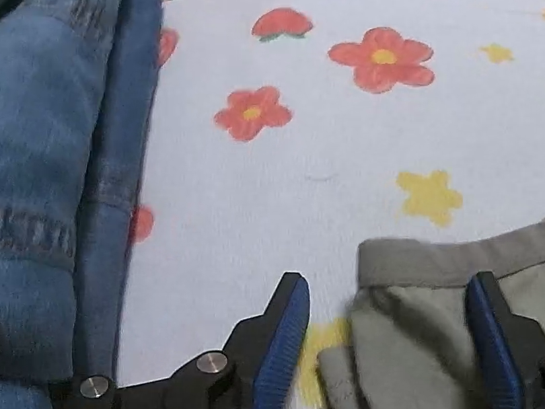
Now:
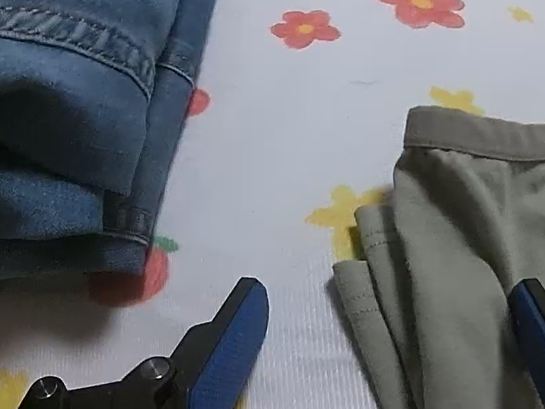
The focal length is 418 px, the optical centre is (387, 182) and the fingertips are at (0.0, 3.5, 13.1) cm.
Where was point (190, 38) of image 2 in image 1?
[121, 154]
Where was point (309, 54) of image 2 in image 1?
[257, 147]
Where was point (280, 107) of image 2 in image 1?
[228, 223]
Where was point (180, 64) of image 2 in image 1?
[112, 192]
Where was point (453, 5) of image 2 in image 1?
[420, 54]
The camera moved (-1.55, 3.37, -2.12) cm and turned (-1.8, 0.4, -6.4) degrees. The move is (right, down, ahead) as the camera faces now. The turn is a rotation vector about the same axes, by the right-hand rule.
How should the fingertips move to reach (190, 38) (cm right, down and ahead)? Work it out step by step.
Match in image 1: (121, 154)
Lens distortion: too large to triangulate
Estimated depth ≈ 14.8 cm
Right of the camera ≈ -7.9 cm
Down from the camera ≈ -5.8 cm
Offset = (right, down, depth) - fingertips = (-7.9, -5.8, 14.8) - (0.0, 3.5, 13.1) = (-7.9, -9.3, 1.7) cm
Would closing now pinch that exact spot? no
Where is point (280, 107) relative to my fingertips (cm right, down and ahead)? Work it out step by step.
Match in image 1: (228, 223)
Lens distortion: small
Without the rotation = (228, 223) rotated by (1.8, -0.4, 6.4) degrees = (222, 192)
Parallax in y = 192 - 107 = 85 px
Pixels from centre = 192 - 182 = 10 px
Depth = (focal length * move down - pixels from centre * move ahead) / parallax = (418 * 3.37 - 10 * (-2.12)) / 85 = (1408.66 - (-21.2)) / 85 = 1429.86 / 85 = 16.8 cm
Right of the camera ≈ -4.5 cm
Down from the camera ≈ -3.1 cm
Offset = (right, down, depth) - fingertips = (-4.5, -3.1, 16.8) - (0.0, 3.5, 13.1) = (-4.5, -6.6, 3.7) cm
Would closing now pinch that exact spot? no
